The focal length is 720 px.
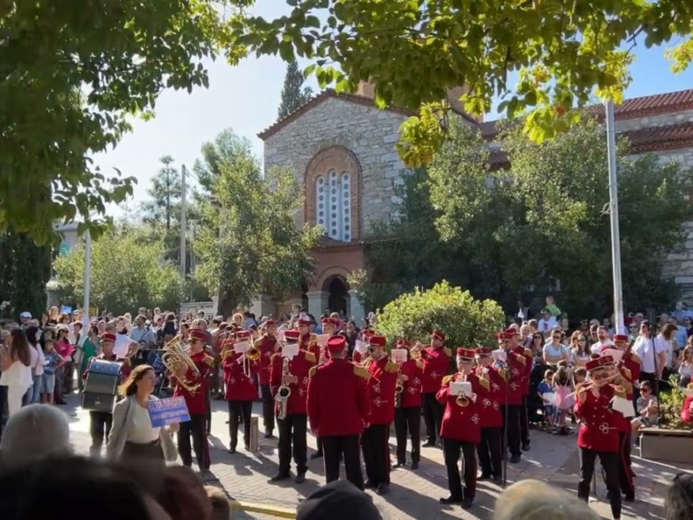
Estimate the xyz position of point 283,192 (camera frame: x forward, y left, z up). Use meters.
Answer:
(29.41, 2.56, 2.74)

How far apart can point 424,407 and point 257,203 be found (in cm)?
1771

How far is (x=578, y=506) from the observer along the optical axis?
2380mm

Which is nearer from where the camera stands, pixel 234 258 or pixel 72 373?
pixel 72 373

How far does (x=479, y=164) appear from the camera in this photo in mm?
26833

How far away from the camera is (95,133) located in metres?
6.30

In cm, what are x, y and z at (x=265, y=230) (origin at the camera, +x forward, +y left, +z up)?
(2842, 316, 116)

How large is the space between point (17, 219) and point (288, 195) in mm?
24079

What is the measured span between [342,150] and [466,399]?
26.4 m

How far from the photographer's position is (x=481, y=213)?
25.7m

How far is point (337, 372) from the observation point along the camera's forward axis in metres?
8.90

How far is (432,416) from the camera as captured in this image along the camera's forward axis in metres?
12.1

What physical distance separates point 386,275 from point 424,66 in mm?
23599

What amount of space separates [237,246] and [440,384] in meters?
17.9

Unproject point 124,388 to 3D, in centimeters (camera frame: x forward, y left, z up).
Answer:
(727, 221, -128)

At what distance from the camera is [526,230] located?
80.3 ft

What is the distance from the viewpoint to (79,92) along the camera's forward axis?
7513mm

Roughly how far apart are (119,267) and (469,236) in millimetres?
19967

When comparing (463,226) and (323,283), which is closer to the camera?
(463,226)

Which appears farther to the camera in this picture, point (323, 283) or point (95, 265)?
point (95, 265)

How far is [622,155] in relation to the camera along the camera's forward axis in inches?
1035

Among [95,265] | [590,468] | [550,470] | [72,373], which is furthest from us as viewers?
[95,265]

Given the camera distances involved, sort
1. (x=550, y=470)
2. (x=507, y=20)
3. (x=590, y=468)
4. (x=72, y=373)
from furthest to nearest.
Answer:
(x=72, y=373) → (x=550, y=470) → (x=590, y=468) → (x=507, y=20)
